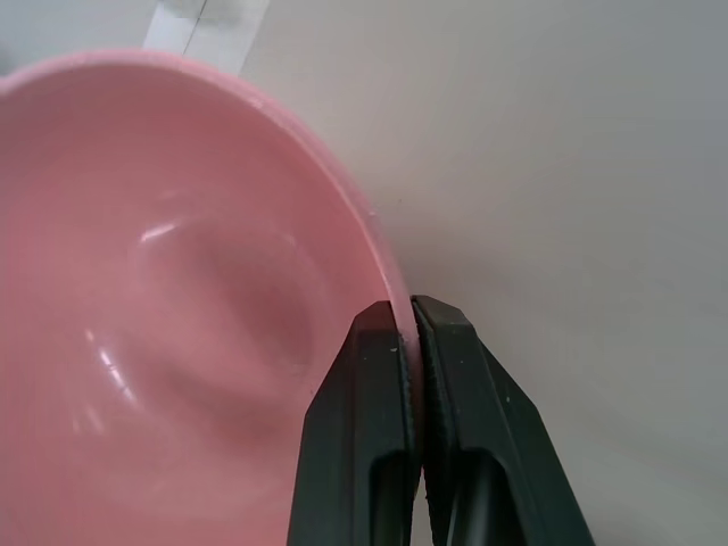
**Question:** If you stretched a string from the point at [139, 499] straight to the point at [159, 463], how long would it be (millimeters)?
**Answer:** 12

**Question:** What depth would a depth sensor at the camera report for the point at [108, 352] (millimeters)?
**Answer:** 145

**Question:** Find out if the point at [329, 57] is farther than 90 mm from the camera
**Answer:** Yes

